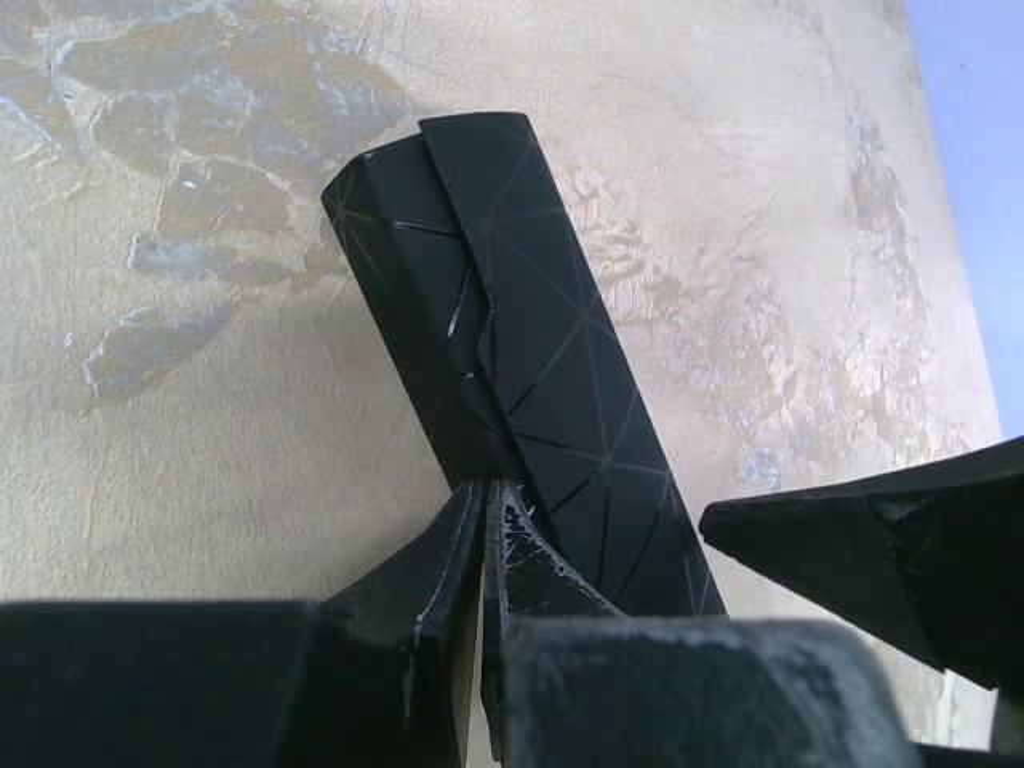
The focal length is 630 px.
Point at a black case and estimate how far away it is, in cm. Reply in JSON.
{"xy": [450, 216], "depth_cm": 14.5}
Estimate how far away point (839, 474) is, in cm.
31.5
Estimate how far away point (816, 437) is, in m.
0.305
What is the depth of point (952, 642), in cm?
14.8
